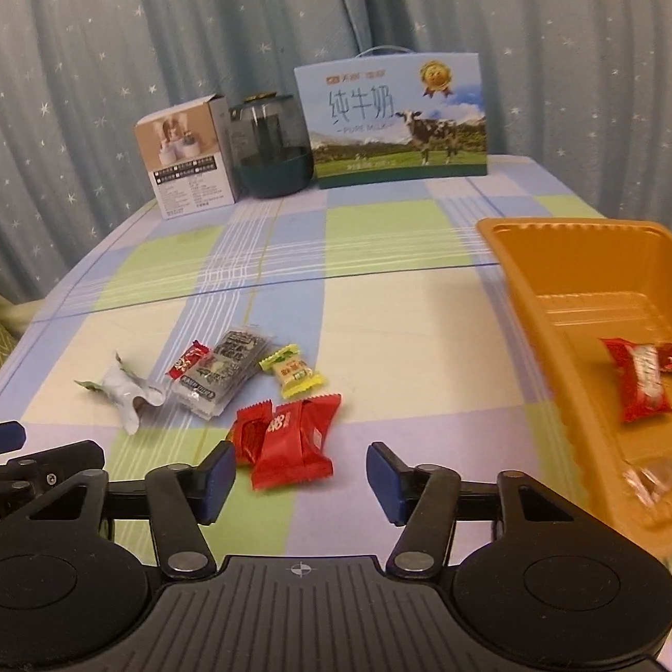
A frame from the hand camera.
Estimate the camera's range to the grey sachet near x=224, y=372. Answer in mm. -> ~273 millimetres
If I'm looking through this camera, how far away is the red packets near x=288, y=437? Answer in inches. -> ~8.5 inches
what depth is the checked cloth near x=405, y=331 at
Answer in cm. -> ~29.6 centimetres
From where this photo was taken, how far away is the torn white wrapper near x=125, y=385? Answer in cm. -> ~28.0 centimetres
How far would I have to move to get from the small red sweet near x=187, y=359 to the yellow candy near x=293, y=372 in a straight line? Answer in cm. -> ~8.9 centimetres
